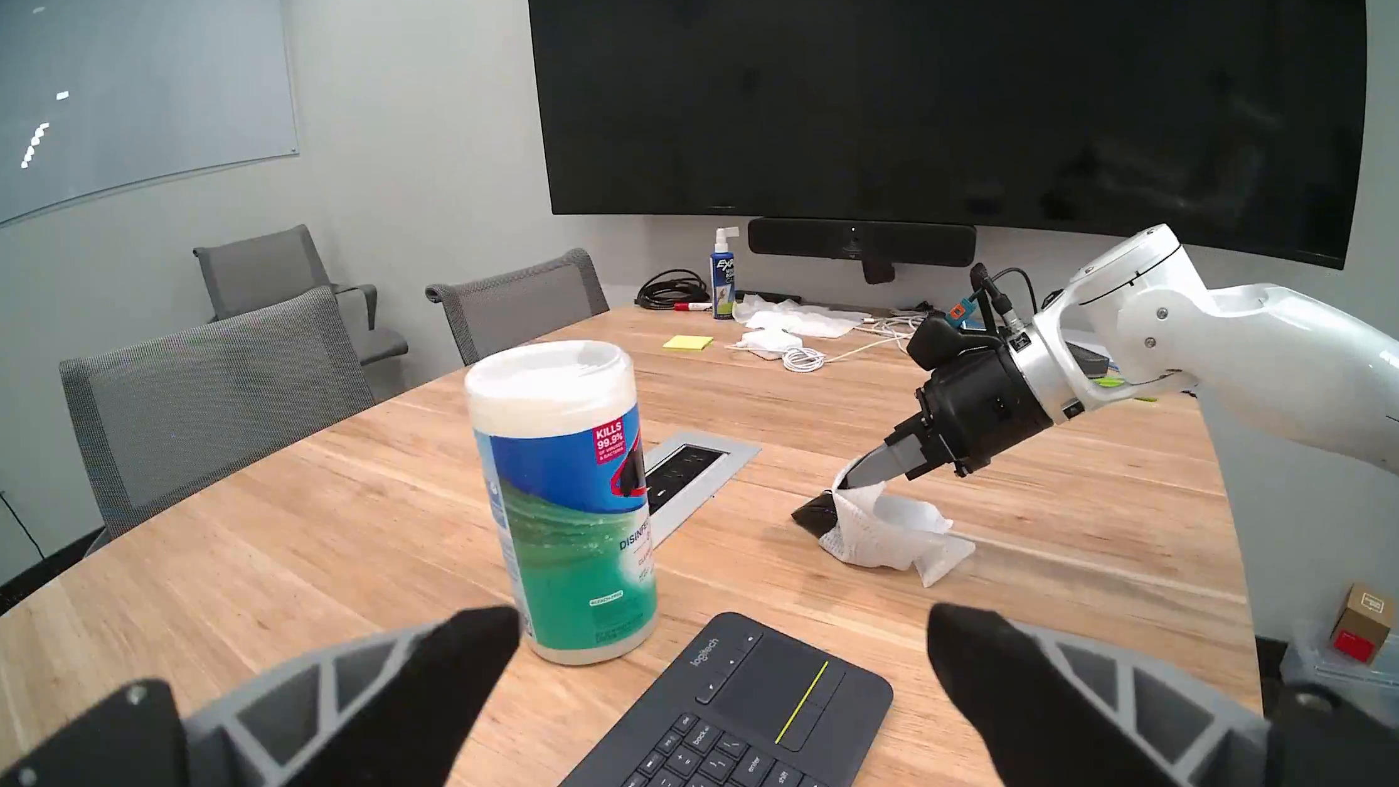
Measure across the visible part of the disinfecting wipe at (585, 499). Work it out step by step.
True size ≈ 9.9 cm
Edges: (493, 513), (645, 491)
Apparent size = √((645 - 493)² + (513 - 491)²) = 154 px
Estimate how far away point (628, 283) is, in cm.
167.9
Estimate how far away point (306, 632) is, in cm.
46.6
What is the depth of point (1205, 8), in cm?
76.4
